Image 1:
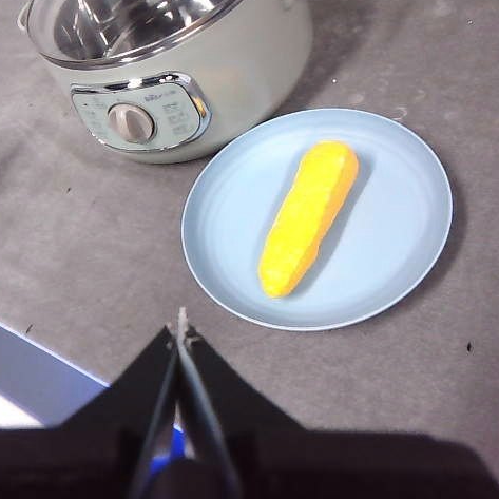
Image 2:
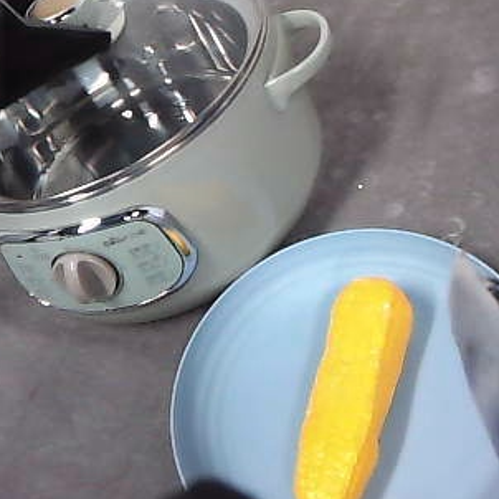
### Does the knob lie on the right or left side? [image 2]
Left.

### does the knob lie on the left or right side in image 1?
Left.

